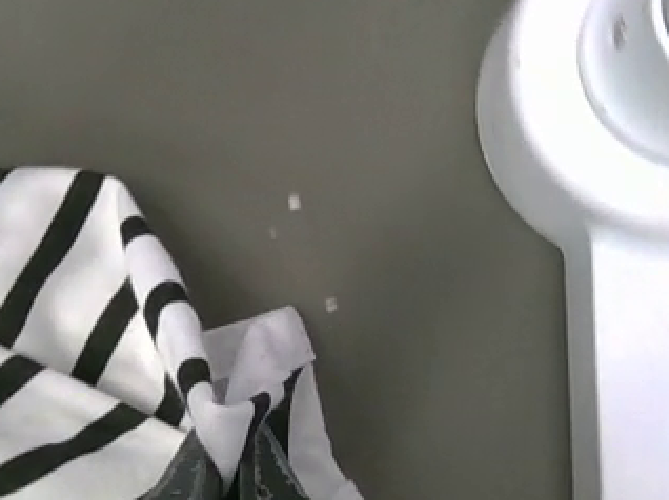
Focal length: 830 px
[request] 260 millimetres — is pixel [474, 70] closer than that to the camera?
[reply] yes
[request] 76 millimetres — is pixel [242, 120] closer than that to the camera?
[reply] no
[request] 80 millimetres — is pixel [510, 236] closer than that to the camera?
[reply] no
